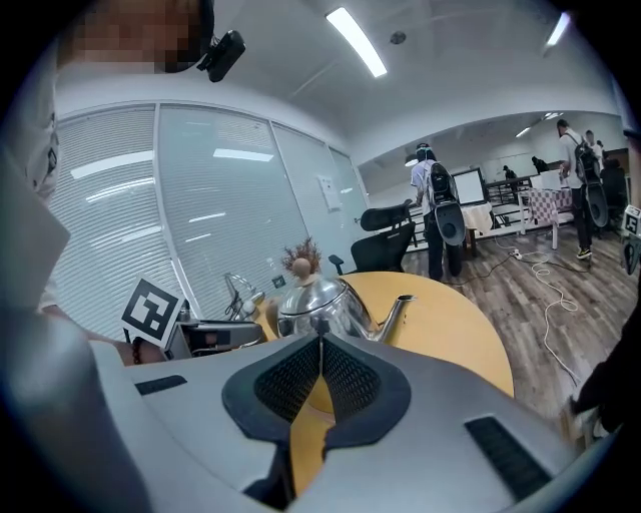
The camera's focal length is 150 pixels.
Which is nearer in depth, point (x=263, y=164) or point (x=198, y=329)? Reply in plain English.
Point (x=263, y=164) and point (x=198, y=329) differ in depth, and the closer of them is point (x=198, y=329).

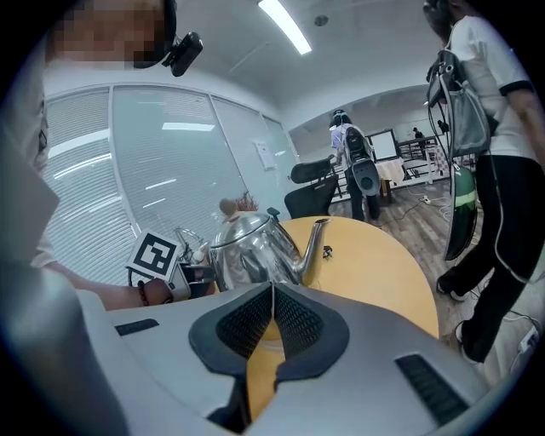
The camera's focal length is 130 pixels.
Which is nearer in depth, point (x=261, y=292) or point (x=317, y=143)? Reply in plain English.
Point (x=261, y=292) and point (x=317, y=143) differ in depth, and the closer of them is point (x=261, y=292).

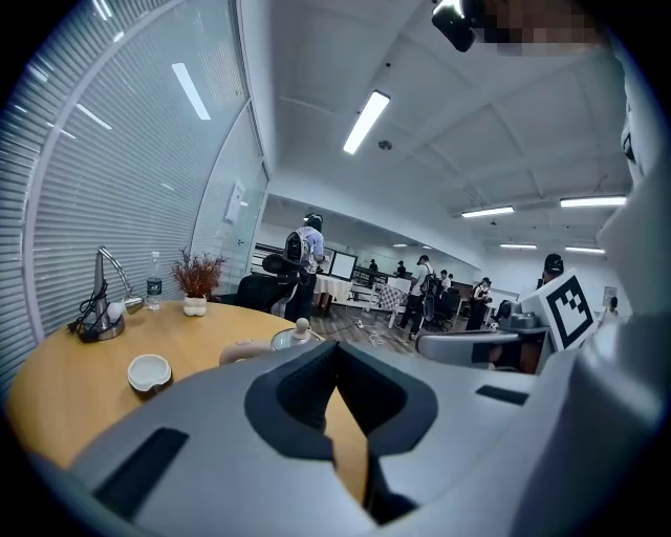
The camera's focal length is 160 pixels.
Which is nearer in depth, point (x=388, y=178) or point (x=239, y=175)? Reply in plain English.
Point (x=388, y=178) and point (x=239, y=175) differ in depth, and the closer of them is point (x=239, y=175).

